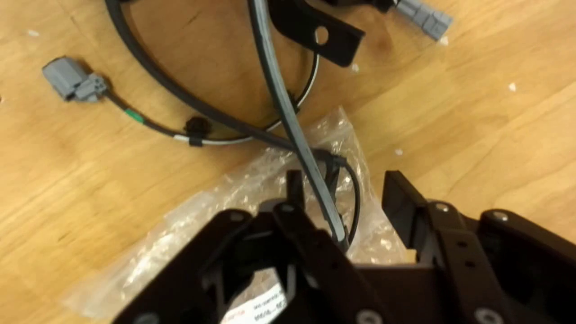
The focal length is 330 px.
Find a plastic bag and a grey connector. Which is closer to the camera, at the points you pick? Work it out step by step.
Plastic bag: at (101, 296), depth: about 28.0 cm
Grey connector: at (81, 87), depth: about 23.6 cm
Depths: 23.6 < 28.0
Closer to the camera: grey connector
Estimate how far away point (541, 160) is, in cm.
28.7
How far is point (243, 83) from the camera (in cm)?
25.8
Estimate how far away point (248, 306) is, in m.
0.280
